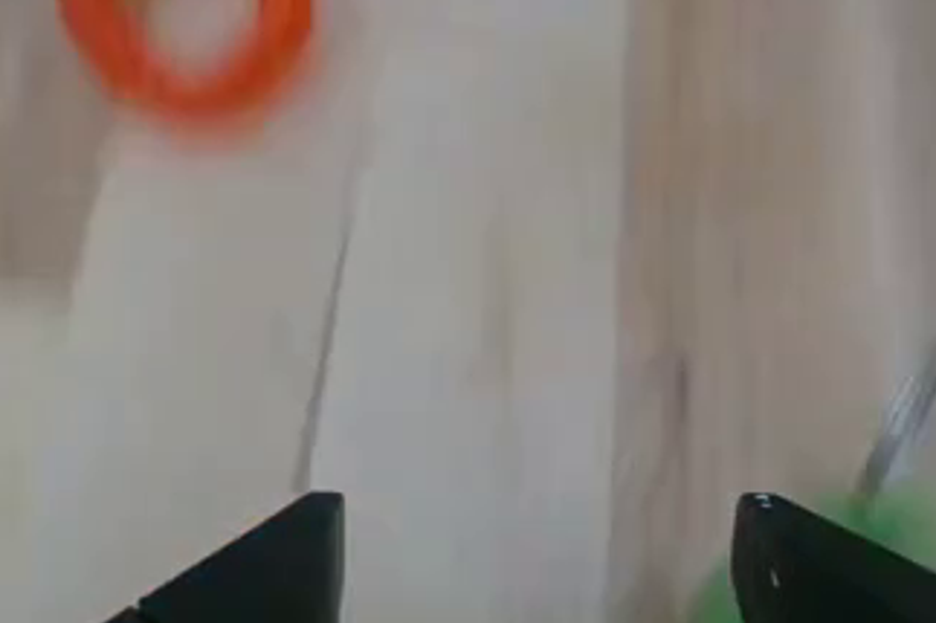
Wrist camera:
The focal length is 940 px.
Give me the fingertip distance to the orange coil. (in meters) Number only. -> 0.099
